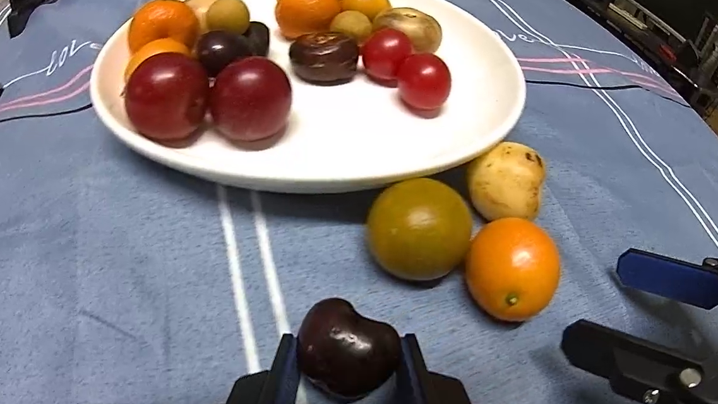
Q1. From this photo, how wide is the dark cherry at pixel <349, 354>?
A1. About 31 mm

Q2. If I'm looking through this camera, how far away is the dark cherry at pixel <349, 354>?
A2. About 107 mm

